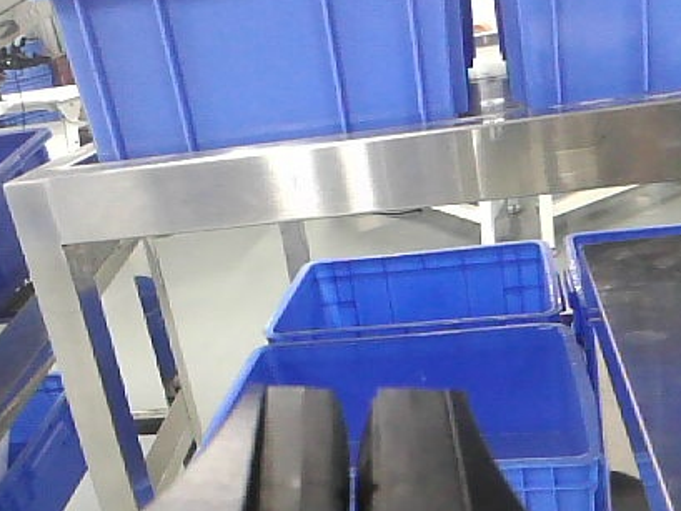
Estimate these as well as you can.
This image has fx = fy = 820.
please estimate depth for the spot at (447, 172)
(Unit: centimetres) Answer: 62.0
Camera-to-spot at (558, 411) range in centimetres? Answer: 112.1
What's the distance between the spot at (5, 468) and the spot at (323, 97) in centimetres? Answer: 91.9
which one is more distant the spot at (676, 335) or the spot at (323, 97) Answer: spot at (323, 97)
